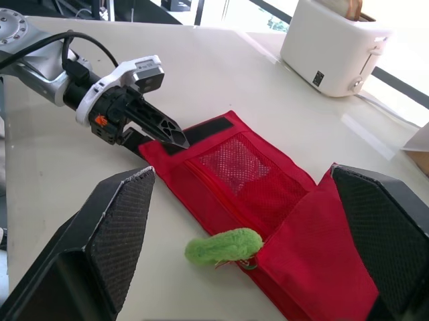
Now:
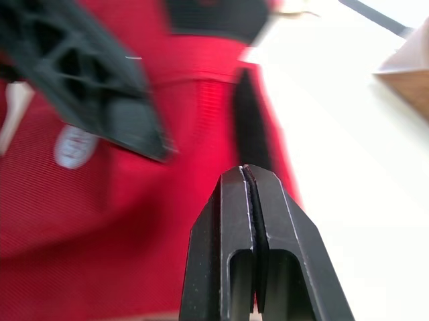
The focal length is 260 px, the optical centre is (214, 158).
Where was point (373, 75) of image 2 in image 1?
[401, 150]
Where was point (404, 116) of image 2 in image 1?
[419, 185]
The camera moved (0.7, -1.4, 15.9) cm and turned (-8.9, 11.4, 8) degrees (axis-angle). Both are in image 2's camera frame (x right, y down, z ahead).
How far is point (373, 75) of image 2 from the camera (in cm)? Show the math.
In image 1: (401, 150)
Lens distortion: too large to triangulate
Depth by eye ≈ 39.0 cm
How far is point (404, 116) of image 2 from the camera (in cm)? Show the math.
In image 1: (419, 185)
Lens distortion: too large to triangulate
Depth by eye ≈ 33.7 cm
